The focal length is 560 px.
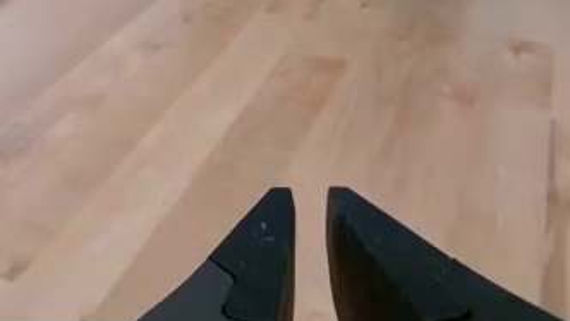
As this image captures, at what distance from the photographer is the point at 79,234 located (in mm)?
294

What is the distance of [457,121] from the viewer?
1.201 ft

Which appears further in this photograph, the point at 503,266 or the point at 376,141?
the point at 376,141

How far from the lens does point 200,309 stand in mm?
62

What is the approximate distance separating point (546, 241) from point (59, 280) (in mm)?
246

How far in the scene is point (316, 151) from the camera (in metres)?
0.344

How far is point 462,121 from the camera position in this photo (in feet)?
1.201

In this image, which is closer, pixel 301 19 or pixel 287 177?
pixel 287 177

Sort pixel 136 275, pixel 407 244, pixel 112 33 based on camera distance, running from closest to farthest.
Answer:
1. pixel 407 244
2. pixel 136 275
3. pixel 112 33

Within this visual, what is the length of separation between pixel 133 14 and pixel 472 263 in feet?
1.149

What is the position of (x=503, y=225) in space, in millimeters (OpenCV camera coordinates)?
(114, 34, 301)

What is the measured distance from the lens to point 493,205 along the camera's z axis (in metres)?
0.312

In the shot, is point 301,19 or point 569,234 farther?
point 301,19

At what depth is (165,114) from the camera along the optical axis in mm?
372

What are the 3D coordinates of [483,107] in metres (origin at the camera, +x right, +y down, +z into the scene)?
(0.131, -0.036, 0.377)

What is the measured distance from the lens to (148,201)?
1.025ft

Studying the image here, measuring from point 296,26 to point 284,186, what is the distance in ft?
0.613

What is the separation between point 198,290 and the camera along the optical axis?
67 millimetres

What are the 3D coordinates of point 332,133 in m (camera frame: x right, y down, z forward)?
(0.029, -0.018, 0.357)

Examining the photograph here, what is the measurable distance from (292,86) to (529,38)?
0.200 metres

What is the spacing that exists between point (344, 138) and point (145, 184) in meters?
0.126

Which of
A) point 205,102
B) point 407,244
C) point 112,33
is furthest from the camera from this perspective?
point 112,33

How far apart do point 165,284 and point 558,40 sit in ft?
1.171
